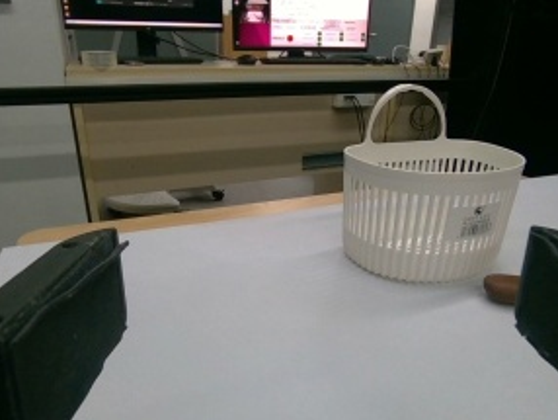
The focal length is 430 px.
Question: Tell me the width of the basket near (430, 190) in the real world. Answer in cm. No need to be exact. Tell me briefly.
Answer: The width of the basket near (430, 190) is 16 centimeters.

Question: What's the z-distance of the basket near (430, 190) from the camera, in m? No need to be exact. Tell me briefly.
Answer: The basket near (430, 190) has a depth from the camera of 0.32 meters.

